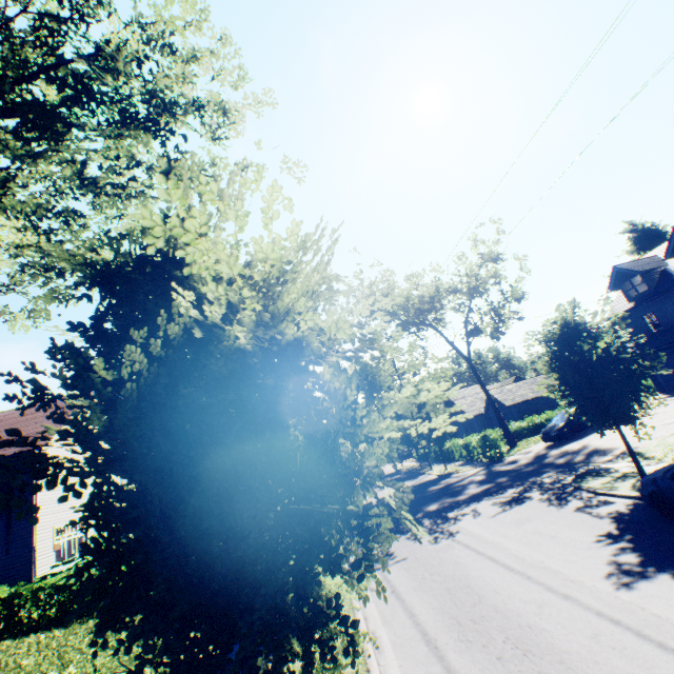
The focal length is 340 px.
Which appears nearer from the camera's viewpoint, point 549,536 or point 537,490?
point 549,536

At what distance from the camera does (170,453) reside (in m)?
2.12

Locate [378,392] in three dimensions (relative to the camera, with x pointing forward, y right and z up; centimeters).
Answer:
(295, 36, -48)

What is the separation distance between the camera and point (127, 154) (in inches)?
302

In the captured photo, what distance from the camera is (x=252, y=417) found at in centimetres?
251

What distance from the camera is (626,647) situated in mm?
4863

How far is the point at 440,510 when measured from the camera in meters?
15.7

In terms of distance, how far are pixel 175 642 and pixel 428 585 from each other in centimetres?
812

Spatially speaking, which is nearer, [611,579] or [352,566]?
[352,566]

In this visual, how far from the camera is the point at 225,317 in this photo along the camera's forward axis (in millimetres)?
4012

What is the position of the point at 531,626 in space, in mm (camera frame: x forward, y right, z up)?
(5918, 3412, -5077)

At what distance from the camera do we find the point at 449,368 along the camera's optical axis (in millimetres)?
3037

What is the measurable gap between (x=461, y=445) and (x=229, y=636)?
2979 centimetres

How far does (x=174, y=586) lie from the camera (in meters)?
2.39

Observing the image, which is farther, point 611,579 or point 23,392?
point 611,579

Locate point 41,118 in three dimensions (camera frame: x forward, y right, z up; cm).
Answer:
(528, -463, 342)

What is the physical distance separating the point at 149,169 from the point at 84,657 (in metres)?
12.8

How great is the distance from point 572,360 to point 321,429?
12.8 m

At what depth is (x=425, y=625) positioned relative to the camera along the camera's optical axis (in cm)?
693

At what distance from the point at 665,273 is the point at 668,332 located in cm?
462

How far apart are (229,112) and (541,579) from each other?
1450cm

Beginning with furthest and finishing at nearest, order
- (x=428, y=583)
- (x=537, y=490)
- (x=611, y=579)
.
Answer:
(x=537, y=490) → (x=428, y=583) → (x=611, y=579)

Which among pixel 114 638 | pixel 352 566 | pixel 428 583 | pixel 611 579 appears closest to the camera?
pixel 352 566
